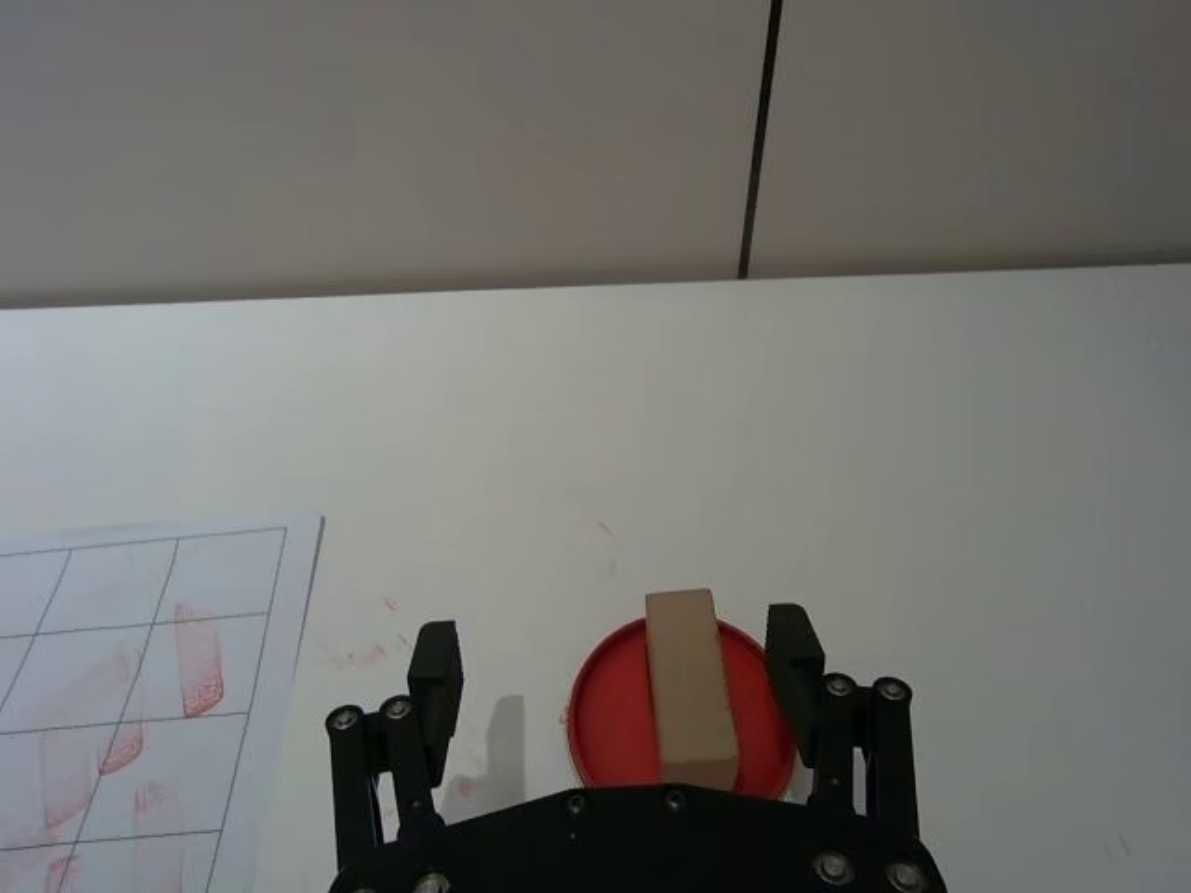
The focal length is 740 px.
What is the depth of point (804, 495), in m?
0.270
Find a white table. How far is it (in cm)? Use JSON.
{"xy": [968, 447], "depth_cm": 28.0}
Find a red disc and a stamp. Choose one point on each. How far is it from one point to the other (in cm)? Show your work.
Red disc: at (607, 722), depth ≈ 21.5 cm
Stamp: at (685, 685), depth ≈ 19.4 cm
Offset across the image ≈ 2.7 cm
Depth offset = 21.5 − 19.4 = 2.1 cm
Straight-line distance = √(offset across the image² + depth offset²) = √(2.7² + 2.1²) = 3.4 cm
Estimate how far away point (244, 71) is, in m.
0.274
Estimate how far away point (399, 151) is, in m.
0.298
